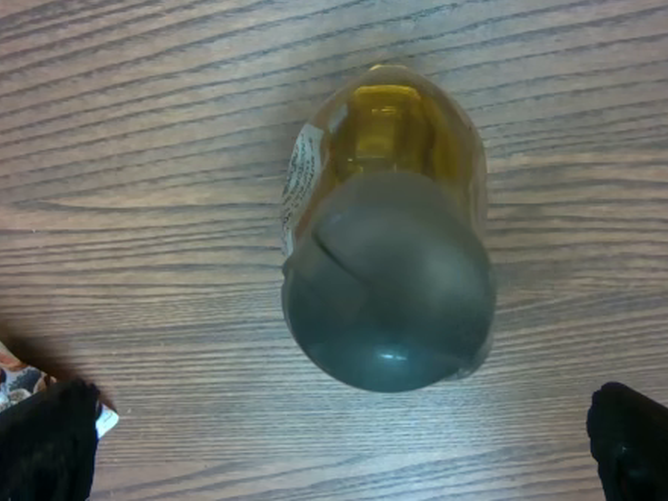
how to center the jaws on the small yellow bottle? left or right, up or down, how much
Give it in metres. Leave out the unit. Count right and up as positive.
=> (+0.00, +0.04)
